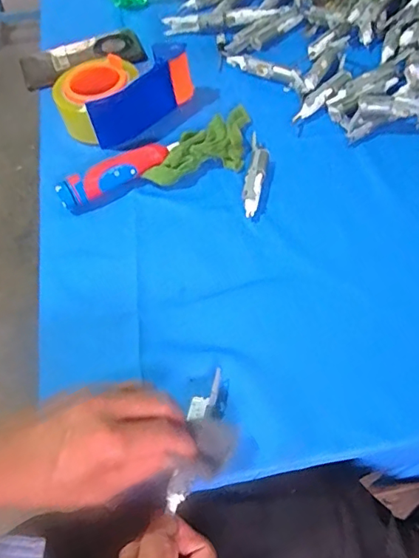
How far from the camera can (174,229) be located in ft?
1.794

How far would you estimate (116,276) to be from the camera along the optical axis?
519 millimetres

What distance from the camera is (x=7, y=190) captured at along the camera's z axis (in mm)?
1537

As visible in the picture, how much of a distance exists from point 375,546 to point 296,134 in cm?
46.6

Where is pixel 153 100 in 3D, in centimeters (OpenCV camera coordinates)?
(-6.6, -20.8, 63.3)

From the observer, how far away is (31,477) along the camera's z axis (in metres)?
0.309

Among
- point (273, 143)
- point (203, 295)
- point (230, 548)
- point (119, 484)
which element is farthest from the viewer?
point (273, 143)

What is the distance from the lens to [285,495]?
0.404 metres

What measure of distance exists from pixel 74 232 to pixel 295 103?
1.014 feet

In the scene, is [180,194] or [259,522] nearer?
[259,522]

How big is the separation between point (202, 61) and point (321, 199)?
0.281 metres

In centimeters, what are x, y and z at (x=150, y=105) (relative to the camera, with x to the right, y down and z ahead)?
(-6.9, -20.2, 63.3)

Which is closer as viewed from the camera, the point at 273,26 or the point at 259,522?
the point at 259,522

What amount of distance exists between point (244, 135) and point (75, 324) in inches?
11.63

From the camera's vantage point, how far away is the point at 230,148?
0.592 metres

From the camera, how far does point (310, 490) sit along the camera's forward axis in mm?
414

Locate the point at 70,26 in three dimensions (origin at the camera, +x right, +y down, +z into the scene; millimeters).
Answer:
(-227, -409, 901)

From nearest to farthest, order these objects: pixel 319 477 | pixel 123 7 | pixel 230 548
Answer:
pixel 230 548 < pixel 319 477 < pixel 123 7

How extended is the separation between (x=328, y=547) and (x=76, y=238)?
1.303 feet

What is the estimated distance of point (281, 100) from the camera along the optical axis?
0.647 meters

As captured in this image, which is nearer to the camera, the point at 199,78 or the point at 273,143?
the point at 273,143

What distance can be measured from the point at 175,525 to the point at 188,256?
0.264m

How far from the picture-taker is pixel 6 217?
1481 mm
